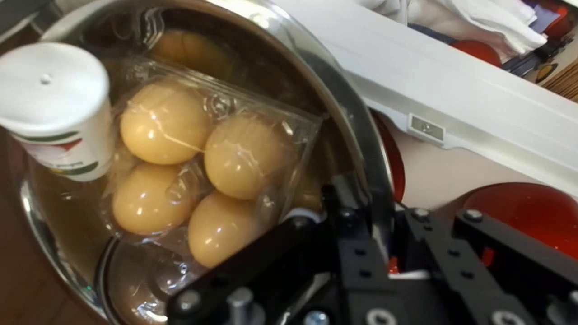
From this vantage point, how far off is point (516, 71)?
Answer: Somewhere near 38.5 centimeters.
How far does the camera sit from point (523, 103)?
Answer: 20.2 centimeters from the camera.
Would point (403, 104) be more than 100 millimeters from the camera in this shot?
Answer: Yes
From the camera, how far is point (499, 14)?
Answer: Its depth is about 35.2 centimeters.
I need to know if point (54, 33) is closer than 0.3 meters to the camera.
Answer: Yes
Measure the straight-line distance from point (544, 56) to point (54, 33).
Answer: Approximately 43.9 centimeters.
